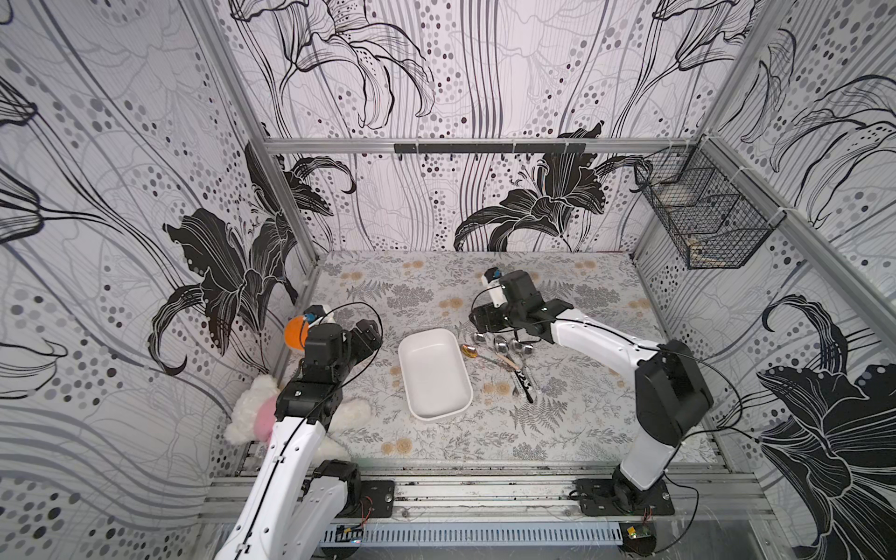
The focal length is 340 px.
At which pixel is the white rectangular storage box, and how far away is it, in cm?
(436, 374), 94.0 cm
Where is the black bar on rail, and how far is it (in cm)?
(399, 148), 92.4 cm
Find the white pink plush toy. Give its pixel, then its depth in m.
(256, 410), 0.778 m
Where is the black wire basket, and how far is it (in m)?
(706, 203), 0.911 m
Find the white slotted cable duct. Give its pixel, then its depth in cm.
(550, 531), 71.6 cm
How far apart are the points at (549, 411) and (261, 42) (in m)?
1.11
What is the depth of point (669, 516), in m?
0.72
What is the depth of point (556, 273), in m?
1.19
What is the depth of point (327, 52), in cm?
78.2
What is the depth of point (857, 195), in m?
0.58
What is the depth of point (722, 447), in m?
0.87
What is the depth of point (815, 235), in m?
0.64
